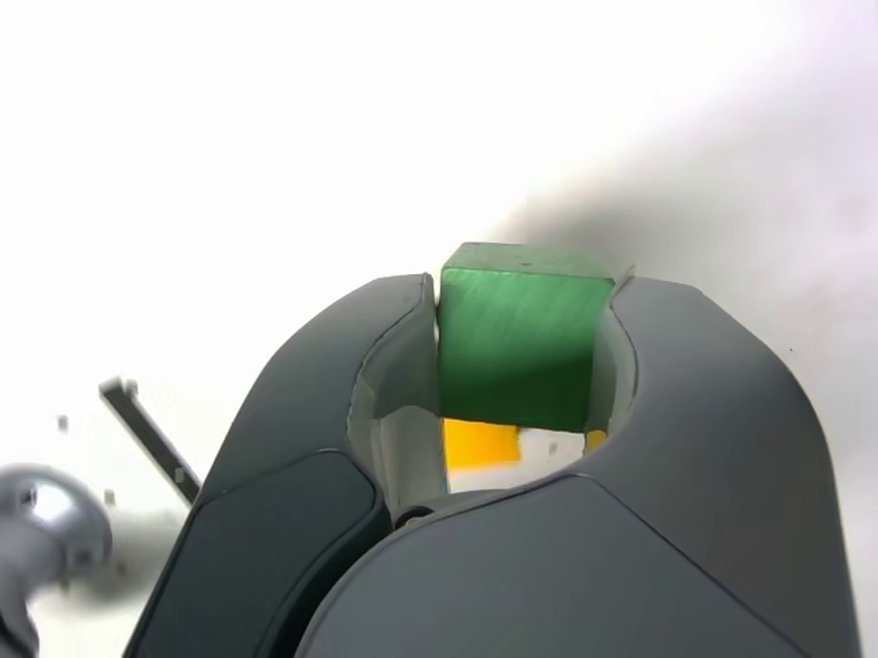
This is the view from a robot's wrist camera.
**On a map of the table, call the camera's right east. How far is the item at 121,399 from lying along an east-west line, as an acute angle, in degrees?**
About 63°.

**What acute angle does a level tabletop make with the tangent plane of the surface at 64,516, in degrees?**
About 32°.

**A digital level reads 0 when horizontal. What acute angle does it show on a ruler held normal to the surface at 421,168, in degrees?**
About 90°.

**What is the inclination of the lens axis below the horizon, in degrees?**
About 68°.

